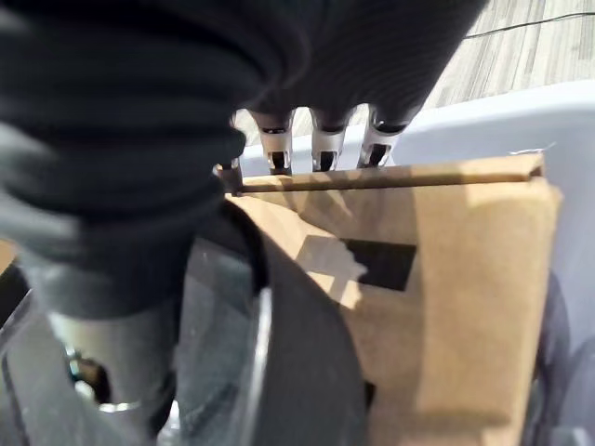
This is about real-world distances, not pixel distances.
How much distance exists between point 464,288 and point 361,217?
0.131 ft

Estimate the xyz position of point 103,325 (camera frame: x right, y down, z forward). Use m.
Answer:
(-0.038, 0.018, 0.061)

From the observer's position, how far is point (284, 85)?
75mm

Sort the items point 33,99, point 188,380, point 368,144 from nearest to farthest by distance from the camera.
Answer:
point 33,99 < point 188,380 < point 368,144

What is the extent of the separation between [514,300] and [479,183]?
0.119 ft

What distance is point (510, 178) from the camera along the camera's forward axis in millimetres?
87

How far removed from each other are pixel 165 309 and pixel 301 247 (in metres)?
0.06

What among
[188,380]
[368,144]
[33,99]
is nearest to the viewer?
[33,99]

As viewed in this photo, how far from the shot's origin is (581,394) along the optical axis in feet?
0.47

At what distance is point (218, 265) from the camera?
0.08m

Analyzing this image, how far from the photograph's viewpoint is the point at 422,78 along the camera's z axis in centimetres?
8.5

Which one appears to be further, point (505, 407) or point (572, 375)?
point (572, 375)

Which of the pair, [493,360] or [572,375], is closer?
[493,360]

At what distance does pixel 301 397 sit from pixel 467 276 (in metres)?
0.06

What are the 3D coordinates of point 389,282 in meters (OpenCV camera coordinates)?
(0.035, 0.014, 0.096)

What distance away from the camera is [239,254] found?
7.0 cm

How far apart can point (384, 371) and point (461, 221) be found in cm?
5.2

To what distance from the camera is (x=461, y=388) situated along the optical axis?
80 millimetres

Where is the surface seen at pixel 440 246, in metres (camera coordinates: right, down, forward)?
(0.050, 0.002, 0.093)

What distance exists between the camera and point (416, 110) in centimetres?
10.5

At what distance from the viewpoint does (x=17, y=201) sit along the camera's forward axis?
0.162ft

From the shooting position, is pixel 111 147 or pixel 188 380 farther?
pixel 188 380
